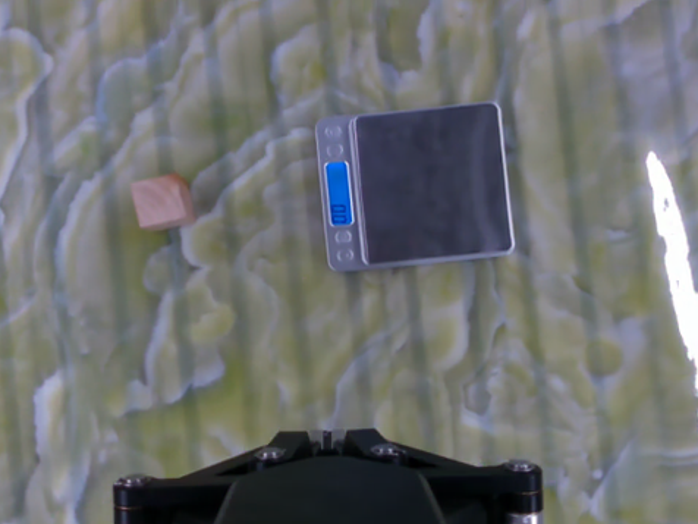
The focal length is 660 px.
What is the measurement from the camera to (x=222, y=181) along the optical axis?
1.511 ft

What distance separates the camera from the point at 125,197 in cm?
45.8

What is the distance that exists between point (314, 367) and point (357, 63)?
8.45 inches

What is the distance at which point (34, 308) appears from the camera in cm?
45.1

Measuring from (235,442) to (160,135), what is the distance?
0.717 ft

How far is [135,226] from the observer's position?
1.499 feet

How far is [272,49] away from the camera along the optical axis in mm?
467

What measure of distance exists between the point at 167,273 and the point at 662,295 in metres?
0.344

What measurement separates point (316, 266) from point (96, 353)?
6.39 inches

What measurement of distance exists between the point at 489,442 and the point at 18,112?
15.67 inches

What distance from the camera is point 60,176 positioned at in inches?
17.99

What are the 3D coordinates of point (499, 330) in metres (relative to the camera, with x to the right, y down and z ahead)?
(0.104, 0.048, 0.463)

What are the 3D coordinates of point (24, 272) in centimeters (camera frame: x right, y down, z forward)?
(-22.4, 0.7, 45.2)

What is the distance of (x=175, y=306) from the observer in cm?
45.5

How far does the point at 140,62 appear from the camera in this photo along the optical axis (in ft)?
1.519

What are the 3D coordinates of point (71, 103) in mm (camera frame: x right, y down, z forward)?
(-193, -110, 460)

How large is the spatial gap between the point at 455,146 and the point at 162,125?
0.203 meters

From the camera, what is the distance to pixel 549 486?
1.505 feet
